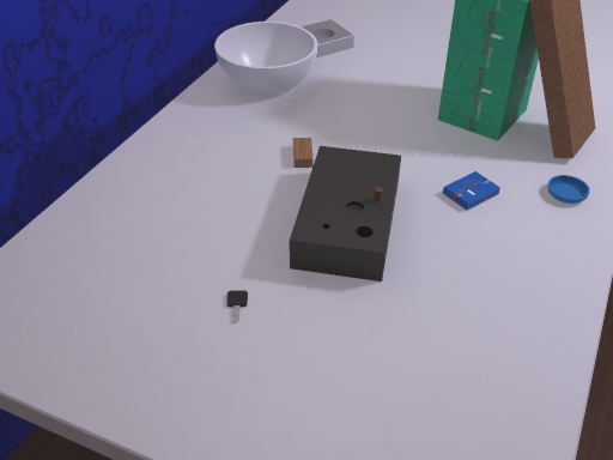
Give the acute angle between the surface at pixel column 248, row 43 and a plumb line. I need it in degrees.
~24°
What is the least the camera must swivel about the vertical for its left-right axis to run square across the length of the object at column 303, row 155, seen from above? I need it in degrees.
~3°
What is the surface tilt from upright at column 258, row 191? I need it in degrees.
~90°
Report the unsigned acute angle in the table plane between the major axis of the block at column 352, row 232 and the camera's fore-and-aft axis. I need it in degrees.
~10°
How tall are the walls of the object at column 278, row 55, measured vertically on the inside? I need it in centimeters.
~5.7 centimetres
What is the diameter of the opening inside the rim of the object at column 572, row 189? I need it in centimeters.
~4.5 centimetres
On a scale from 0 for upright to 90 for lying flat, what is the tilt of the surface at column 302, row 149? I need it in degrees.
~90°
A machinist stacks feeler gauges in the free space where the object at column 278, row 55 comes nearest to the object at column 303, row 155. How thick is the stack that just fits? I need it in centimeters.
~10.9 centimetres
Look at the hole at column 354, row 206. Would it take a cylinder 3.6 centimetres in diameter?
No
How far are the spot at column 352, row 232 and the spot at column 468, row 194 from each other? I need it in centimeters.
~18.7 centimetres
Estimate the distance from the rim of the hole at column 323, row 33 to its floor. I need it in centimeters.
~0.9 centimetres
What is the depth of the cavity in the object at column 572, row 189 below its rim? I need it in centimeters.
~0.9 centimetres
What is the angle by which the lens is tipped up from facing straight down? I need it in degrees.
~49°
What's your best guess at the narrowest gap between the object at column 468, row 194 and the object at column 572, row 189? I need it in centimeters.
~6.1 centimetres
